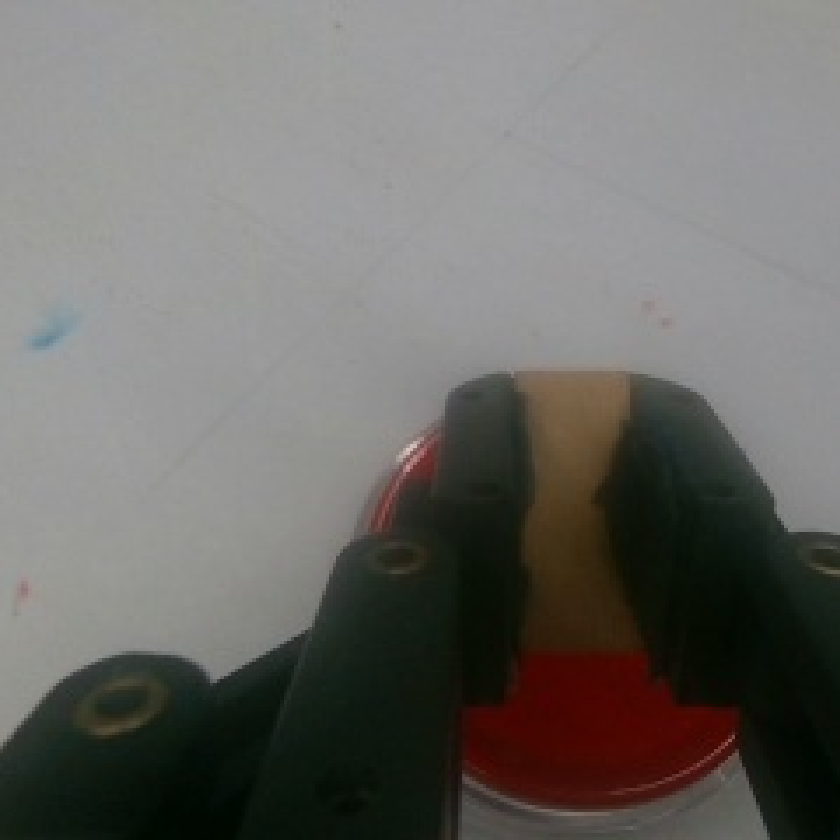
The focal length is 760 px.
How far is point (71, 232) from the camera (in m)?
0.183
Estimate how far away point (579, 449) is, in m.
0.095
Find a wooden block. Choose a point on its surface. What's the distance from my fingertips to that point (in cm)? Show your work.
Where the fingertips would meet: at (566, 464), depth: about 11.2 cm
Wooden block: at (575, 404), depth: about 9.6 cm
Ahead = object depth - fingertip depth = 9.6 - 11.2 = -1.6 cm
Right of the fingertips: about 0.0 cm
Down from the fingertips: about -0.8 cm
Distance = sqrt(ahead^2 + right^2 + down^2) = sqrt((-1.6)^2 + 0.0^2 + (-0.8)^2) = 1.8 cm
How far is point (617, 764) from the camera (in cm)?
11.7
